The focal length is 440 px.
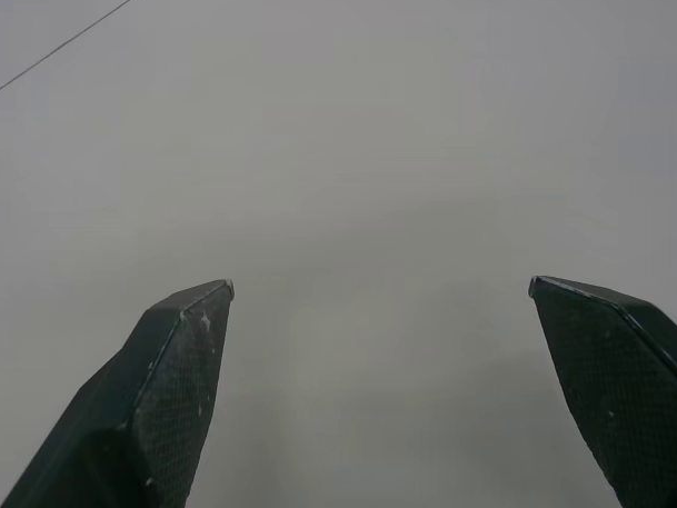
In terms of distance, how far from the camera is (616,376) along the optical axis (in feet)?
0.233

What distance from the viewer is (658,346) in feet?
0.207

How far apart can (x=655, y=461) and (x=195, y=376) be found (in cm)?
7.3

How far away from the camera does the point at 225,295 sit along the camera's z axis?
0.312 feet

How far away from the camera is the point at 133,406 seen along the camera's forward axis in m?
0.056

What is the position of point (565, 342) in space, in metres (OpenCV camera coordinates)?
(0.045, 0.018, 0.087)

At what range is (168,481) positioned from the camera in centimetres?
6.3

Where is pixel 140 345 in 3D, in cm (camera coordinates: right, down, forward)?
(-2.9, 1.4, 6.4)

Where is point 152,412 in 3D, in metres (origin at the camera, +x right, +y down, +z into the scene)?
(-0.026, 0.022, 0.059)

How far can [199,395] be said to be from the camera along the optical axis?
77mm

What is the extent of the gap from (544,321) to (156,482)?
0.082 m

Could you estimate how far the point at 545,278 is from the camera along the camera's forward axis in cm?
9.7

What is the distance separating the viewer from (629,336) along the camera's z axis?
67 mm

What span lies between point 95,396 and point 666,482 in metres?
0.081

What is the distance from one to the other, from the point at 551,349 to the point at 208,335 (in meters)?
0.070

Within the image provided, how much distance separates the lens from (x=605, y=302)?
74 millimetres
